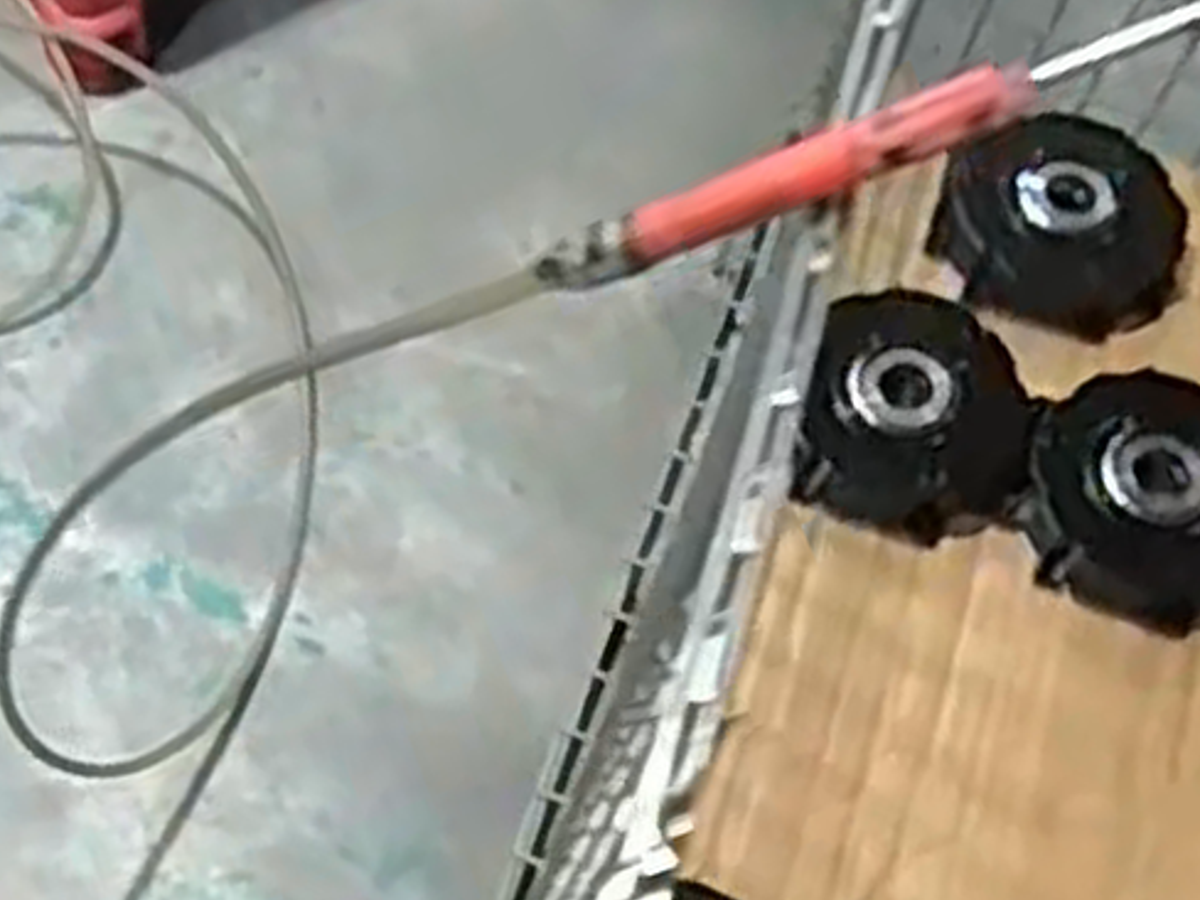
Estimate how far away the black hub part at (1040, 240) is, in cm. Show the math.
Edges: (929, 227), (1187, 227)
Physical span ~ 19.7 cm
Apparent span = 1187 - 929 = 258 px
Focal length ~ 1780 px
Distance = focal length * physical span / apparent span = 1780 * 19.7 / 258 = 135.9 cm
